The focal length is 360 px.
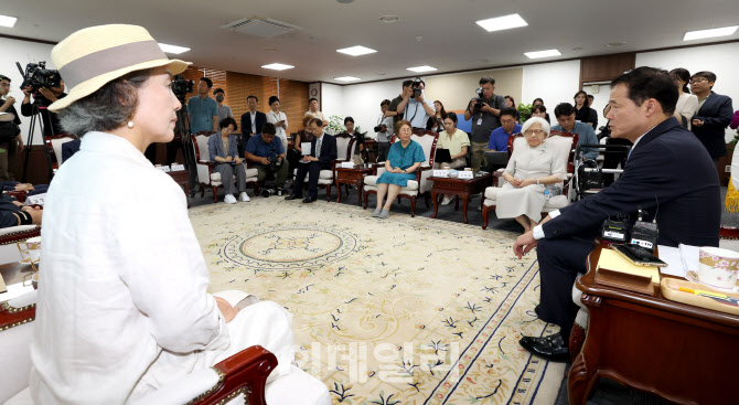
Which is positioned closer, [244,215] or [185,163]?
[244,215]

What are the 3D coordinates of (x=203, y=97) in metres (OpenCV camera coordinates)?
(-3.16, -1.99, 6.77)

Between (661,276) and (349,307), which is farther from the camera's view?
(349,307)

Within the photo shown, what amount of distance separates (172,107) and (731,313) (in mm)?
1543

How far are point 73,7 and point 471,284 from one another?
6.16m

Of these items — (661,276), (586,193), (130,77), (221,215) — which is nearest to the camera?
(130,77)

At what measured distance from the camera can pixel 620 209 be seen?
4.88 ft

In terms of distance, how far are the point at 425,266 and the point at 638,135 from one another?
5.64 feet

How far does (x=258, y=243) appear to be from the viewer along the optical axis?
3535mm

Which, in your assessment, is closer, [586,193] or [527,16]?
[586,193]

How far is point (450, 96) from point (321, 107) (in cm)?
475

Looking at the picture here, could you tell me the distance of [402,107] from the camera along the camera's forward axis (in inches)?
221

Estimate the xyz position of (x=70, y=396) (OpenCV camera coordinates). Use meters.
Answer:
(-0.62, 0.40, 0.73)

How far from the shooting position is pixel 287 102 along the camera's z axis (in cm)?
1221

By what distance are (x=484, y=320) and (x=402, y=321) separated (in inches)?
19.3

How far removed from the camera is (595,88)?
339 inches

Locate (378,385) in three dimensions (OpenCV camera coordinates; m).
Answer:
(0.04, 0.81, 1.58)

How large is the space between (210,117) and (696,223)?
23.5 ft

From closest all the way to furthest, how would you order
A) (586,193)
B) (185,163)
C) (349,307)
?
1. (349,307)
2. (586,193)
3. (185,163)

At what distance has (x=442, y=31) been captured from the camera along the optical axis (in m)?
6.34

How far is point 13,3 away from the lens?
15.1 feet

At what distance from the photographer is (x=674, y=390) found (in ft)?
3.42

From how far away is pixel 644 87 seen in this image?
5.04 ft
